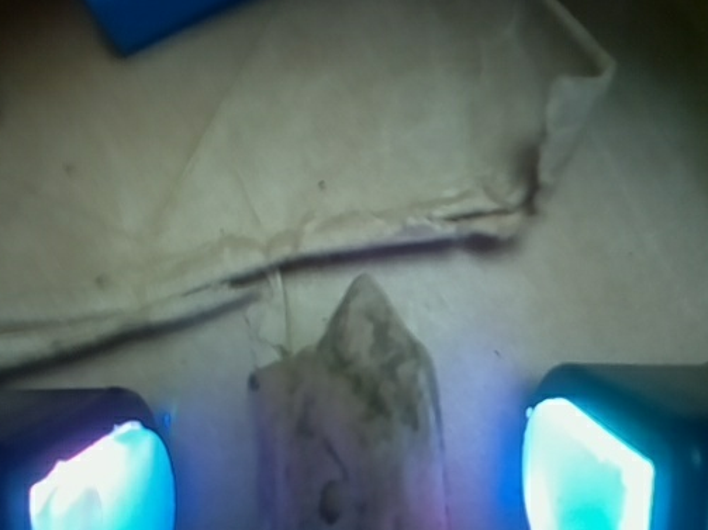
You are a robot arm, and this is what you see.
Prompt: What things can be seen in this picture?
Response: There are two dark gripper fingers with glowing blue-green ends, a pale creased sheet, a greyish blotchy piece with a pointed end, and part of something blue.

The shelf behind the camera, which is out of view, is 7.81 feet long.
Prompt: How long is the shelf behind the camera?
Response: The shelf behind the camera is 7.81 feet long.

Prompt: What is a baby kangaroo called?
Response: A joey

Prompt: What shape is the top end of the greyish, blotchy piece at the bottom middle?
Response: Pointed, like a blunt tip

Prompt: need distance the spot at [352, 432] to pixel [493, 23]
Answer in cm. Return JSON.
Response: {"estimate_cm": 6.6}

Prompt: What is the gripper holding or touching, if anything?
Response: The gripper doesn't appear to be holding anything, as there is open space between each finger and the greyish piece in the middle.

